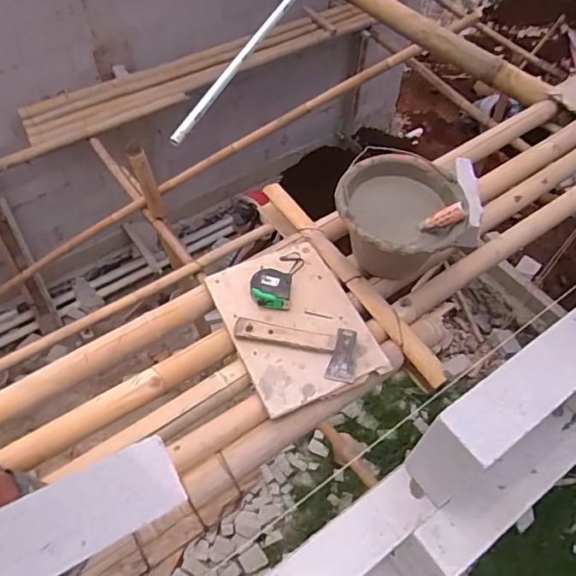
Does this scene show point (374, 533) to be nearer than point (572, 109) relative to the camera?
Yes

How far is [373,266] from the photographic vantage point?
106.2 centimetres

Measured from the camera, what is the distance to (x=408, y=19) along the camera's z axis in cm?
166.9

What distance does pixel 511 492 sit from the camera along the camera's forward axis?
71.9cm

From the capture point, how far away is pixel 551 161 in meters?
1.277

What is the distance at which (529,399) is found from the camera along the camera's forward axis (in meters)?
0.592

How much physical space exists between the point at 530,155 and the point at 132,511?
1.194 m

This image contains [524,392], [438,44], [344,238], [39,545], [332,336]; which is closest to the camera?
[39,545]

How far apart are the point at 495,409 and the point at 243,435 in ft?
1.428

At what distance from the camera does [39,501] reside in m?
0.456

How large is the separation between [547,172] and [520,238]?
0.243m

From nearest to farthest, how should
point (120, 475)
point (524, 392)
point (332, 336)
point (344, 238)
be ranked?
point (120, 475), point (524, 392), point (332, 336), point (344, 238)

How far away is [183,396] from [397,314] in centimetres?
44.0

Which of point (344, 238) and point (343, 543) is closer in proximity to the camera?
point (343, 543)

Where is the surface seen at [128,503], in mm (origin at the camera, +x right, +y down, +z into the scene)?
(-149, 202, 475)

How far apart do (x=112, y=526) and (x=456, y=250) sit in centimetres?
89.8

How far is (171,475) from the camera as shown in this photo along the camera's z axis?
1.625ft

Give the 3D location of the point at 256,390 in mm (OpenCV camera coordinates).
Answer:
(-55, 183, 901)

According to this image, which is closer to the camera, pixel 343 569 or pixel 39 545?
pixel 39 545

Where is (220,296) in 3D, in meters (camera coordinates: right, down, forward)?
(-0.136, 0.018, 1.027)

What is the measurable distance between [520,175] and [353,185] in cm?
47.9

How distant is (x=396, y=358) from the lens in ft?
3.151

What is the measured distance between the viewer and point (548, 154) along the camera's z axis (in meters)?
1.267
